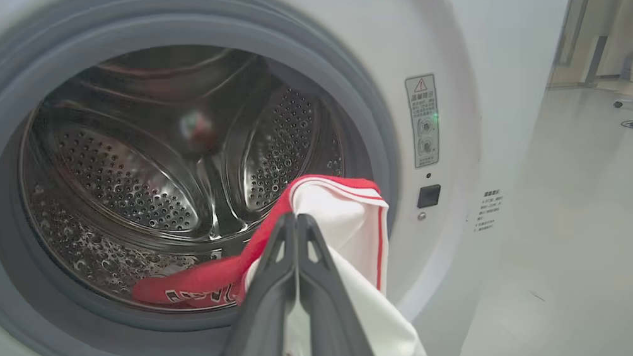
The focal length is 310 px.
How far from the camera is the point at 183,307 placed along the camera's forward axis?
276 millimetres

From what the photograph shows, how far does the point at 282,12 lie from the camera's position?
0.579 feet

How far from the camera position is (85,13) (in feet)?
0.45

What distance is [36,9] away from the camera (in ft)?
0.42

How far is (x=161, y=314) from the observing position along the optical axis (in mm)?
266

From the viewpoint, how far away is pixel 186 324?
0.27m

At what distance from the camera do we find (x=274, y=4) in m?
0.17
